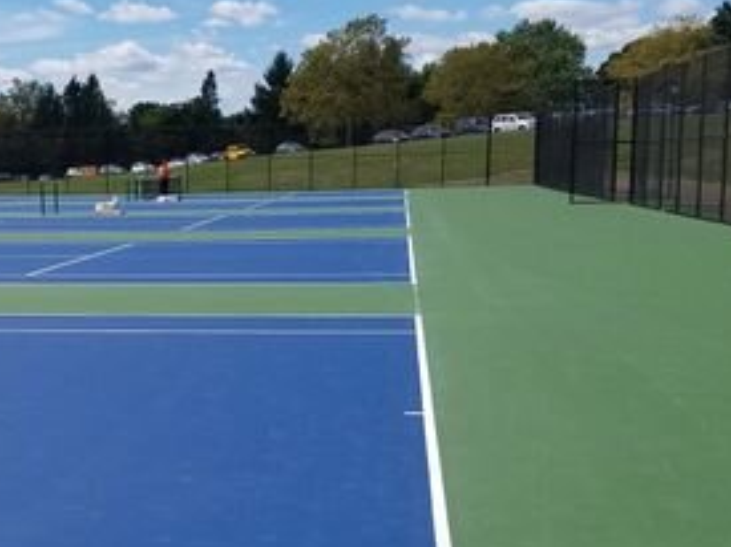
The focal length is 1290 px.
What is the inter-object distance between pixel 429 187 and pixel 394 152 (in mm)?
11482

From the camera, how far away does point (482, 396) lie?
28.8 feet

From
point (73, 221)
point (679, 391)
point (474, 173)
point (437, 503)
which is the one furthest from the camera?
point (474, 173)

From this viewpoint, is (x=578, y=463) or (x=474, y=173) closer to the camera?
(x=578, y=463)

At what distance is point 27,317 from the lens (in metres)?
13.2

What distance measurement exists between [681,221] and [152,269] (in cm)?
1273

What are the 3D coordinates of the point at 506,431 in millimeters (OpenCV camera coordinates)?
(799, 919, 7667)

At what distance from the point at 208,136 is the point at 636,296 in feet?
189

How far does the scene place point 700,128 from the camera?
92.3 feet

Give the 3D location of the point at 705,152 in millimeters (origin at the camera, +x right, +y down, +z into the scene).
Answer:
(7049, -2515, 28892)

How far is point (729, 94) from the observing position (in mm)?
25589

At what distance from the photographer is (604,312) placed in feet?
43.2

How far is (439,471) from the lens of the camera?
672cm

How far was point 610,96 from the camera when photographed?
118 ft

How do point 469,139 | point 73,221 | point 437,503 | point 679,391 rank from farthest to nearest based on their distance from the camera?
point 469,139 > point 73,221 > point 679,391 > point 437,503

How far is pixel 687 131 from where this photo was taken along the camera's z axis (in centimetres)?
3001

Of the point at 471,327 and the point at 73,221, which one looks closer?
the point at 471,327

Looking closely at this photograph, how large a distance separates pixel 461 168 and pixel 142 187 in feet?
64.9

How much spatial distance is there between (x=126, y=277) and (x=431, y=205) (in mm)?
21635

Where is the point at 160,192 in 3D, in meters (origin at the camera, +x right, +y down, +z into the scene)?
(-7.70, -3.07, 48.40)

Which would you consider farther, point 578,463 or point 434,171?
point 434,171

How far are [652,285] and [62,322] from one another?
693cm

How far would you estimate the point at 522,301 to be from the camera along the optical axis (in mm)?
14112
